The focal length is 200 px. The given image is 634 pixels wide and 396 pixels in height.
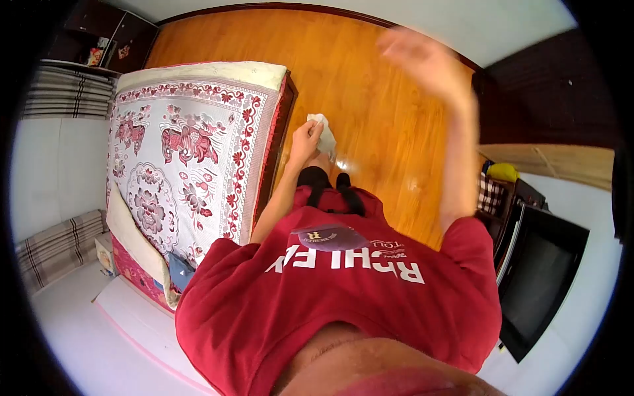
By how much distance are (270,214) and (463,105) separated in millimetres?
434

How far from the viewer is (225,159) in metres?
0.985

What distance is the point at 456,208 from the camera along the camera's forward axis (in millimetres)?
302

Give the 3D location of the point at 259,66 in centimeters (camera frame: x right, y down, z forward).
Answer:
(-29.5, -65.1, 84.9)

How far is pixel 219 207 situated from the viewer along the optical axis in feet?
3.398

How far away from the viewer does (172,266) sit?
100.3 cm

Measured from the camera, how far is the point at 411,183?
1.367 metres

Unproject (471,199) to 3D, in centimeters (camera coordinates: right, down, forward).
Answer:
(27.5, 1.0, 28.5)

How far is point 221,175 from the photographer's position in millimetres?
1005

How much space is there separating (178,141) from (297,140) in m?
0.919

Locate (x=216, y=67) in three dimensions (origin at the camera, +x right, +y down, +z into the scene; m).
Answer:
(-0.550, -0.691, 0.841)

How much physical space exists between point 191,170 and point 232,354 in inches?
43.94

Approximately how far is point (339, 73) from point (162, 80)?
47.33 inches

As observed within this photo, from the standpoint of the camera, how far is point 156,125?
3.019ft

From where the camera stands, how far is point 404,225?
56.74 inches

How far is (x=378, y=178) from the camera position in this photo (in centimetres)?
138.3
